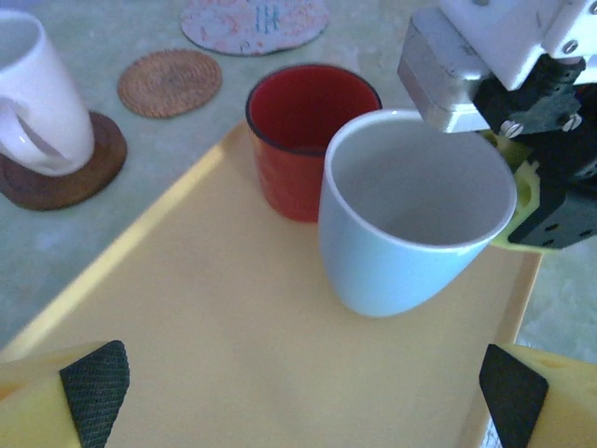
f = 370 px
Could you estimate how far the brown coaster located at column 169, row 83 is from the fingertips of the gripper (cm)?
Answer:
Approximately 35.9 cm
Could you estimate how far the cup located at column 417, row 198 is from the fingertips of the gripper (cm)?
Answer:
Approximately 14.5 cm
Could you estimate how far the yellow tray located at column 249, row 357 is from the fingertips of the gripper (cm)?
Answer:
Approximately 15.6 cm
